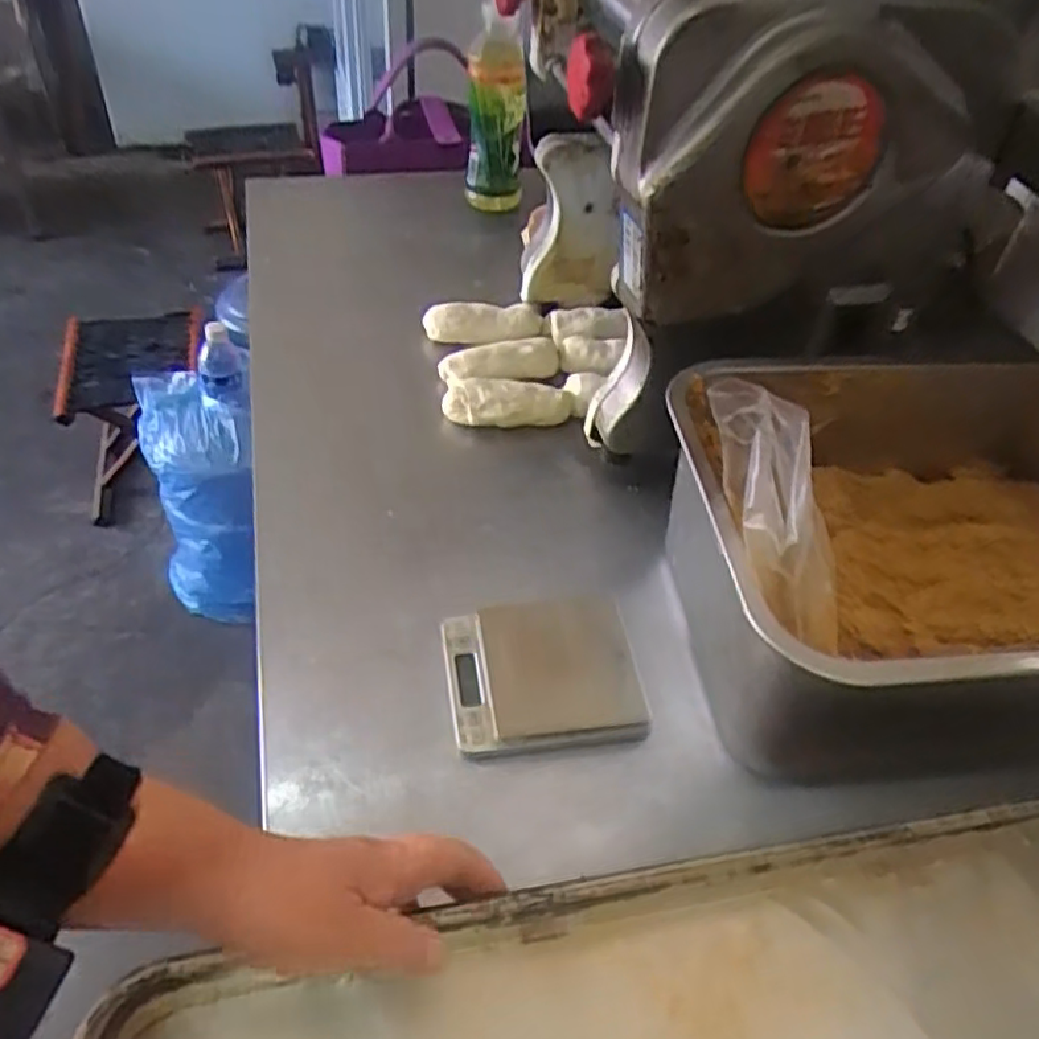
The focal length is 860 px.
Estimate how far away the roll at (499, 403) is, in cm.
76.6
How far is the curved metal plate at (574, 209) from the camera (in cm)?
84.7
